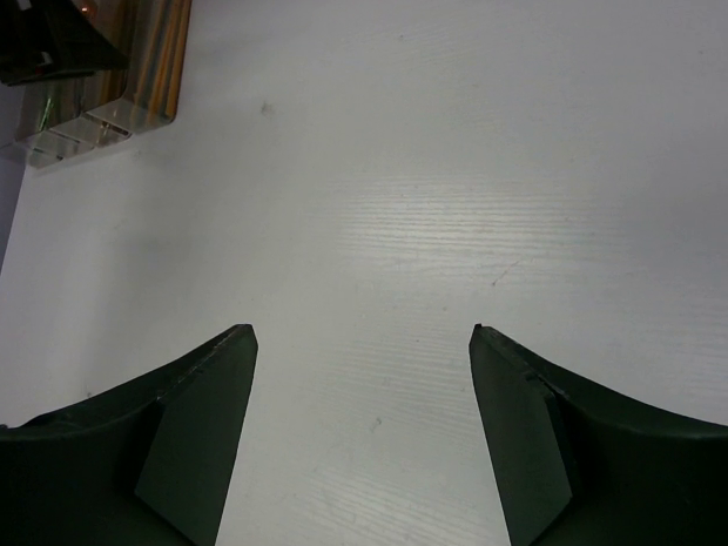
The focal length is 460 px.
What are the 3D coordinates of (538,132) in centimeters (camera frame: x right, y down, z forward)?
(11.1, -8.9, 29.3)

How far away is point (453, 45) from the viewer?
1.101 ft

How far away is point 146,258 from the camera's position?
479mm

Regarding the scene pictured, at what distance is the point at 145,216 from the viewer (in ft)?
1.62

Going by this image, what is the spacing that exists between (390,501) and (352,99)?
0.30 metres

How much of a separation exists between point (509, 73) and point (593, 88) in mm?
56

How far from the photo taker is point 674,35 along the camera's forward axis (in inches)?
10.31

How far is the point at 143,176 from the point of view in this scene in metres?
0.51

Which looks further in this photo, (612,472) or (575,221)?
(575,221)

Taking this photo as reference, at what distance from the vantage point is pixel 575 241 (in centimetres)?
27.0

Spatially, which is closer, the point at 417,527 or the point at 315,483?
the point at 417,527

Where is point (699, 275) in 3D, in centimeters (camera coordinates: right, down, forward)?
(17.2, 0.1, 23.6)

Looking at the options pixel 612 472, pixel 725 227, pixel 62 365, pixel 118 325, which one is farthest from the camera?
pixel 62 365

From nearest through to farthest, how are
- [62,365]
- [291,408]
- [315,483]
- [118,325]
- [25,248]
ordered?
1. [315,483]
2. [291,408]
3. [118,325]
4. [62,365]
5. [25,248]

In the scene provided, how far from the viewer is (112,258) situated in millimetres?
512

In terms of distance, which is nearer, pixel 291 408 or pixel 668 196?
pixel 668 196

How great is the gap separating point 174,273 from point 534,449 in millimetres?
423

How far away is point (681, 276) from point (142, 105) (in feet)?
1.64

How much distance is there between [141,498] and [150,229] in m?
0.46

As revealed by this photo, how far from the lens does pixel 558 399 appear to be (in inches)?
3.32

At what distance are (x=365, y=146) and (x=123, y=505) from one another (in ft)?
1.05

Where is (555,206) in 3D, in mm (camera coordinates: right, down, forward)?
(116, -40, 279)

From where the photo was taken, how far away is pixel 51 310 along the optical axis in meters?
0.56
